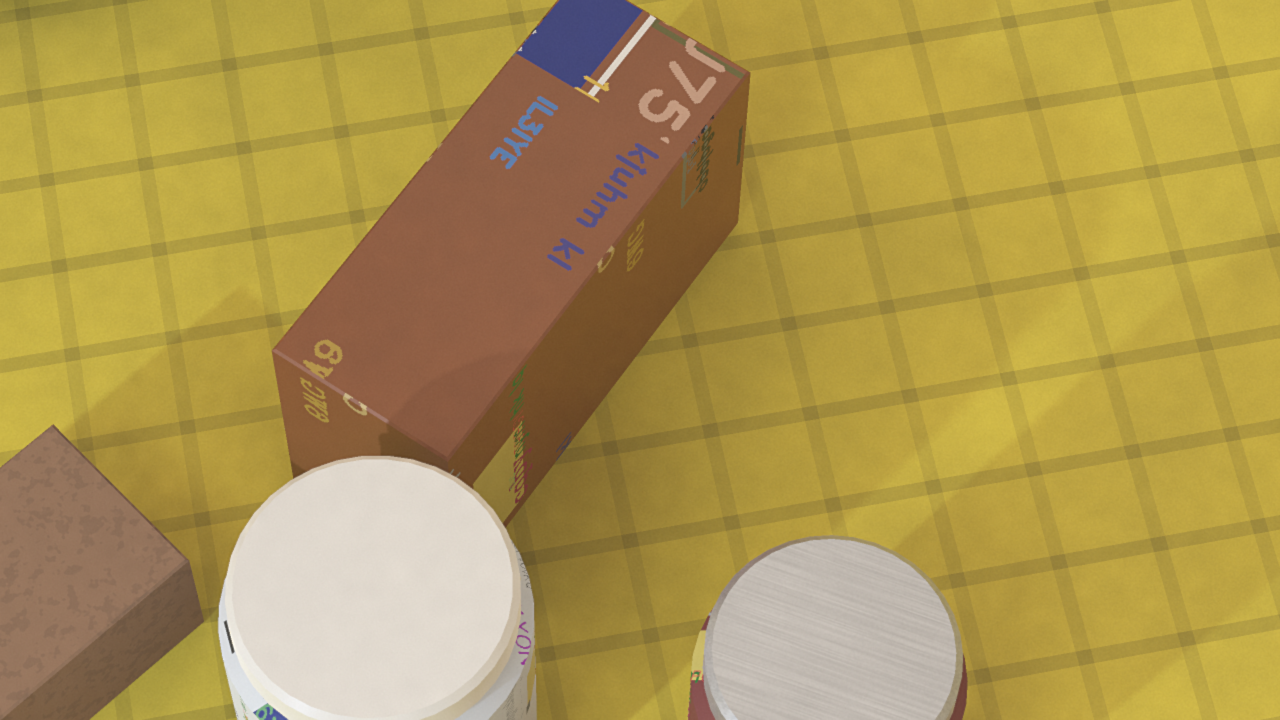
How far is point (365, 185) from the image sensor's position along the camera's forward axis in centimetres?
112.3

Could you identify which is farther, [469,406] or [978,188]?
[978,188]

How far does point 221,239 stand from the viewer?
1.114 meters

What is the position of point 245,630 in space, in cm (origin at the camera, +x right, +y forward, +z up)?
(-10.2, 92.6, -7.0)

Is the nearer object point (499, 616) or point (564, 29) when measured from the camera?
point (499, 616)

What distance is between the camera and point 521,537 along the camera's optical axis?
3.512 feet

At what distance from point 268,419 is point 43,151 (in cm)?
11.9

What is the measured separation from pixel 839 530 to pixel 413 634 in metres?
0.189

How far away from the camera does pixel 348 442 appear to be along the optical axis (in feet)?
3.334

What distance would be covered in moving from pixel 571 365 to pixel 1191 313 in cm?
20.4

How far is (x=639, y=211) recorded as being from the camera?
1.016 m

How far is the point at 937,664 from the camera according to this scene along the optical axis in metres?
0.937

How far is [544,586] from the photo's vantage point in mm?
1064

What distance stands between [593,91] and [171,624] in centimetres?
19.7

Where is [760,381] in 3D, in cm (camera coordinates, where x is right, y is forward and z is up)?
(3.7, 109.5, -0.7)

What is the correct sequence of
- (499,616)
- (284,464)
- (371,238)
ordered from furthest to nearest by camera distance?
1. (284,464)
2. (371,238)
3. (499,616)

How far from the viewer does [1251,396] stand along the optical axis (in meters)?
1.095
